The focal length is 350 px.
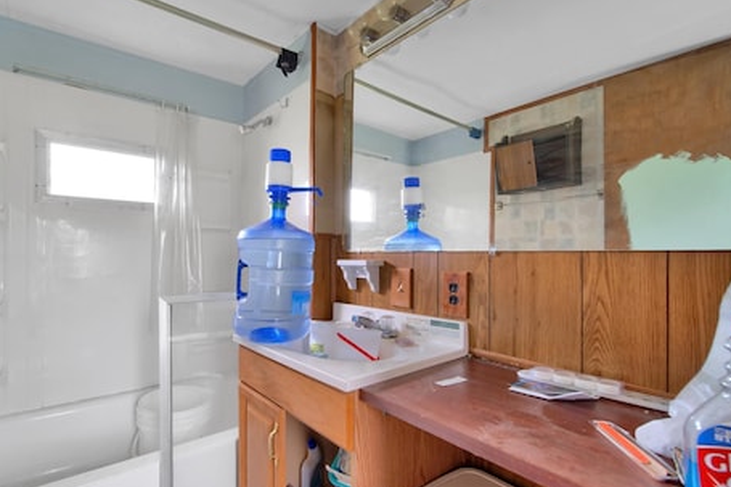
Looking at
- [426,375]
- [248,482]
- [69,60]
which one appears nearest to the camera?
[426,375]

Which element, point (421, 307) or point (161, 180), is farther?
point (161, 180)

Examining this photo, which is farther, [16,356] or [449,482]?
[16,356]

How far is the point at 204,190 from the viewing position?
80.1 inches

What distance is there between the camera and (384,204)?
1.41 m

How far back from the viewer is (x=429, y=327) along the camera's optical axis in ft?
3.98

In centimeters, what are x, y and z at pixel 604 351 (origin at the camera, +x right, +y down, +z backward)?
(55, 26, -88)

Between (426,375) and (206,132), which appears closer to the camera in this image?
(426,375)

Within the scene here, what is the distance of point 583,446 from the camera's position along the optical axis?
63 centimetres

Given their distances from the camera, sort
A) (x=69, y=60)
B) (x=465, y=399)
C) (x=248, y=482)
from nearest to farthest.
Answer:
(x=465, y=399) → (x=248, y=482) → (x=69, y=60)

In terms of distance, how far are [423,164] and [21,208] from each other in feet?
6.10

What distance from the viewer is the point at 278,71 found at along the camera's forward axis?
5.98ft

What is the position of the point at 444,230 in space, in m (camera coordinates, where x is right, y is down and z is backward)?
(0.26, -0.04, -1.23)

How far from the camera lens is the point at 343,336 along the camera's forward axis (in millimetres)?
1093

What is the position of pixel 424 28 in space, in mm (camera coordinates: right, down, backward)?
(193, -756, -1259)

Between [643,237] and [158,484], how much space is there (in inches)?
67.0

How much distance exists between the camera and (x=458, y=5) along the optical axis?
1.17m

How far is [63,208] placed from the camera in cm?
159

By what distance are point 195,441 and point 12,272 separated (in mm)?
1181

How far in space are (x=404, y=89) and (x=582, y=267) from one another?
895 millimetres

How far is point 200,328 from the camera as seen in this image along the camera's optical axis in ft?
5.60

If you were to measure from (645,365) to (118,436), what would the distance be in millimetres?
2235

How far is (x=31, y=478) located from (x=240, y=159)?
194 centimetres
